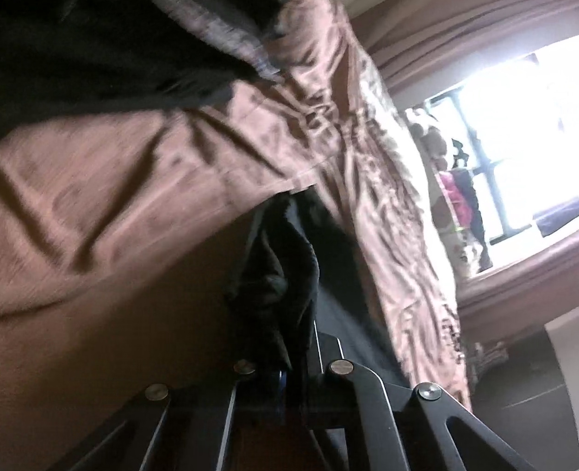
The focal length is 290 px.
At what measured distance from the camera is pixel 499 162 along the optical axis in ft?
6.19

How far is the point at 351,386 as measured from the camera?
69mm

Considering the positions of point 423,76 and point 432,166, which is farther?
point 432,166

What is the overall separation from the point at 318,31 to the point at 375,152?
0.47 metres

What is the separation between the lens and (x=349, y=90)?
65.7cm

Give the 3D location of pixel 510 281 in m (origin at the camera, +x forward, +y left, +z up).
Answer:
(1.481, -1.491, -0.309)

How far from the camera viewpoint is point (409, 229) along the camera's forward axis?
2.676 feet

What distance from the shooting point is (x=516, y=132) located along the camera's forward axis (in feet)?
5.49

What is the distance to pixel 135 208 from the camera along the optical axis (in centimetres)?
14.8

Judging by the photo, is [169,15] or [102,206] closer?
[169,15]

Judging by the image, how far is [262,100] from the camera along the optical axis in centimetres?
35.7

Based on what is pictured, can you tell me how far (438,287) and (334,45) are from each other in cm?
85.7

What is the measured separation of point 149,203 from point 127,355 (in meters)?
0.09

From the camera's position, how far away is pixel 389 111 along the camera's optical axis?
1121mm

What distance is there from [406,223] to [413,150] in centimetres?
57.6

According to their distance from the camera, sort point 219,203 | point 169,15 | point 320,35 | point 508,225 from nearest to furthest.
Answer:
point 169,15 < point 219,203 < point 320,35 < point 508,225

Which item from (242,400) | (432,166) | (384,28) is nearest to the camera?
(242,400)

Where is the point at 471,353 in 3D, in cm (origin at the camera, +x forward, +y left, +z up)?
(152.8, -123.2, -79.6)

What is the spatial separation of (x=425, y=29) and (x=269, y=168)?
1452mm

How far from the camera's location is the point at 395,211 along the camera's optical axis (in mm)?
761

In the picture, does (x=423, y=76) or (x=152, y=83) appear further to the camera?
(x=423, y=76)

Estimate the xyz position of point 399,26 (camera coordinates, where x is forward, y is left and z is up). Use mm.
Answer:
(1111, -572, 1088)

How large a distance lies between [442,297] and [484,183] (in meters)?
1.71
